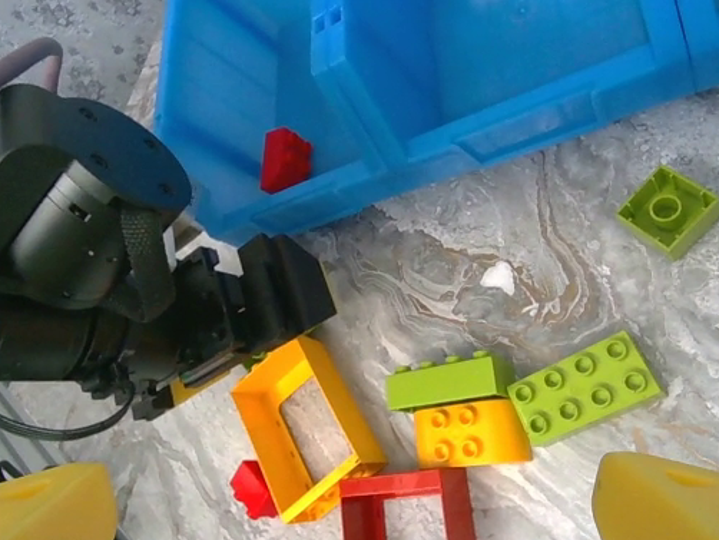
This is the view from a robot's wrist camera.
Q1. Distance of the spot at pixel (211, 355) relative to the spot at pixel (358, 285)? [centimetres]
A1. 13.6cm

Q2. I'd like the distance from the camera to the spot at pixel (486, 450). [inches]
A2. 11.1in

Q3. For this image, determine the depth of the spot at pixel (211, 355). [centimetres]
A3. 27.1cm

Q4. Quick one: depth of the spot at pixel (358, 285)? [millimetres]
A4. 383mm

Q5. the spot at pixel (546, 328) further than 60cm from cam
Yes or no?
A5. No

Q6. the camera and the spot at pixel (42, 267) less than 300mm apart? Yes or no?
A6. Yes

